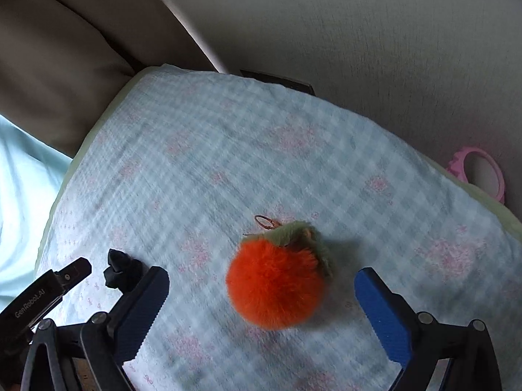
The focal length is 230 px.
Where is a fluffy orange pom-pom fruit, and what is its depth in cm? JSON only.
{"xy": [276, 284], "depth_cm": 14.4}
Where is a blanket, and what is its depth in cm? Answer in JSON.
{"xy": [223, 139], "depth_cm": 27.0}
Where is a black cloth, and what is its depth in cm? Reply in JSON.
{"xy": [121, 269], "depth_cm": 23.3}
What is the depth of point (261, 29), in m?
0.372
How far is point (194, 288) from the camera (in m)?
0.230
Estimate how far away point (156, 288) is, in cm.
9.4
